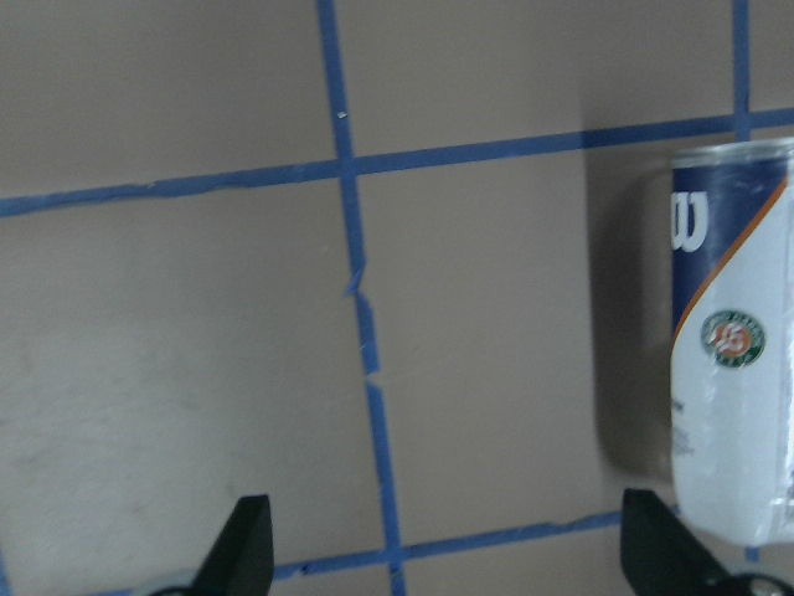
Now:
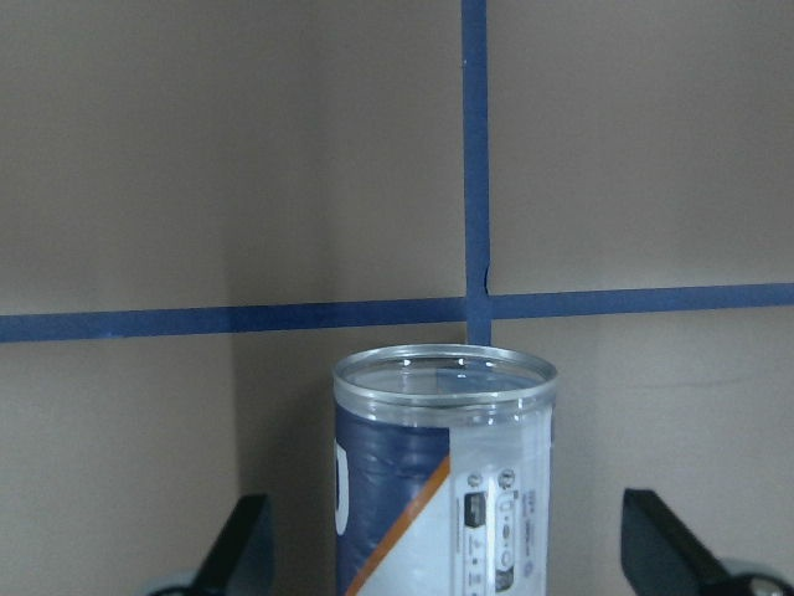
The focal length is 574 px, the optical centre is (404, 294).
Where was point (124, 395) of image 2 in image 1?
[520, 194]
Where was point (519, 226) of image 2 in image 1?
[768, 62]
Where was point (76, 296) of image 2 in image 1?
[490, 130]
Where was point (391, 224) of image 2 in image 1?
[684, 67]
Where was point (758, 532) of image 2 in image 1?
out of view
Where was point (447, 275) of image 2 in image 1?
[721, 99]
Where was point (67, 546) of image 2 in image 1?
[487, 294]
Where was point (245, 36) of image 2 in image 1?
out of view
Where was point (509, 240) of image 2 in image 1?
[762, 72]
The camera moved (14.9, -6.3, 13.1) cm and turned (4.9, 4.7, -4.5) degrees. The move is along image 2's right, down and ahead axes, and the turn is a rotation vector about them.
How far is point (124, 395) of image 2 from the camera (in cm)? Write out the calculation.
Same point in image 1: (520, 194)
Lens distortion: small
Without the rotation = (520, 194) rotated by (-4.9, -4.7, 4.5) degrees = (476, 252)
Shift in x = 476 - 124 = 352 px
Pixels from centre = 476 - 404 = 72 px
Depth = (focal length * move right - pixels from centre * move ahead) / shift = (574 * 14.9 - 72 * 13.1) / 352 = (8552.6 - 943.2) / 352 = 7609.4 / 352 = 21.6 cm
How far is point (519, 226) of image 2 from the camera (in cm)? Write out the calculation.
Same point in image 1: (768, 62)
Lens distortion: small
Without the rotation = (768, 62) rotated by (-4.9, -4.7, 4.5) degrees = (710, 152)
Shift in x = 710 - 519 = 191 px
Pixels from centre = 710 - 404 = 306 px
Depth = (focal length * move right - pixels from centre * move ahead) / shift = (574 * 14.9 - 306 * 13.1) / 191 = (8552.6 - 4008.6) / 191 = 4544 / 191 = 23.8 cm
